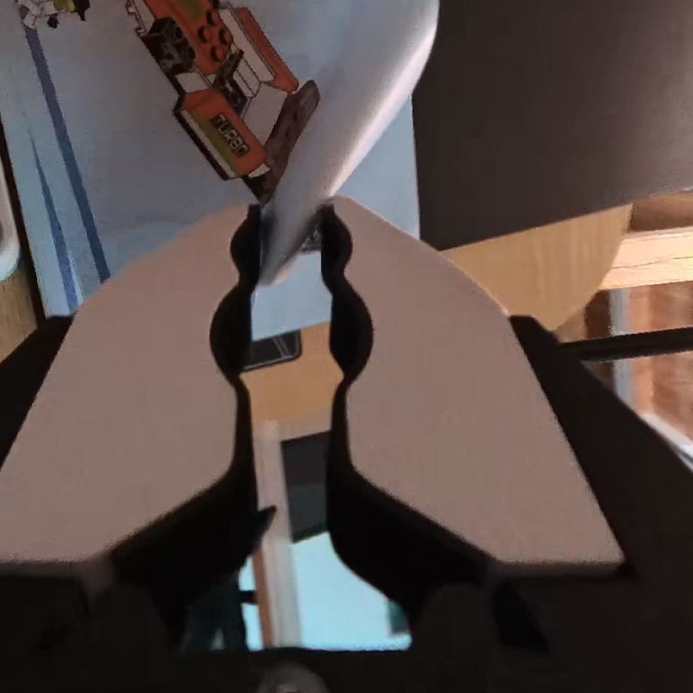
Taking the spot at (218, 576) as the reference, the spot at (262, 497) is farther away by 171.7 centimeters.
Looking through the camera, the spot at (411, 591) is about 7.7 centimeters away.
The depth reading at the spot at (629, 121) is 23.5 centimeters.
